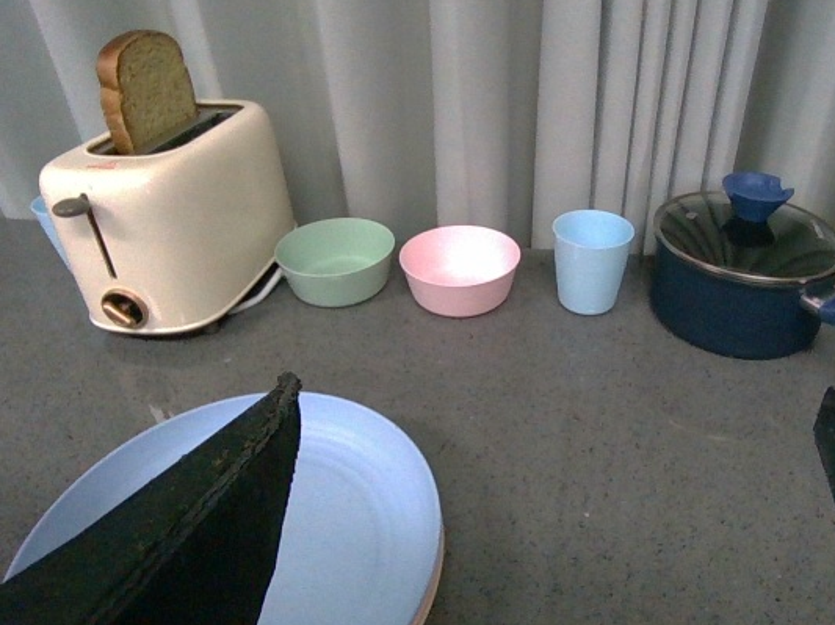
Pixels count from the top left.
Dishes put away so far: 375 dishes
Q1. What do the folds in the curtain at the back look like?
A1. Vertical pleats

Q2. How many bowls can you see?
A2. You can see two bowls.

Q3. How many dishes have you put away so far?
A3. 375 dishes

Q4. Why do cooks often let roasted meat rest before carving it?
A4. Resting helps the meat keep its juices when it is cut.

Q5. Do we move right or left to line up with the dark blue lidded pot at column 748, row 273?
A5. right

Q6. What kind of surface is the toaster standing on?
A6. A dark grey, flat tabletop

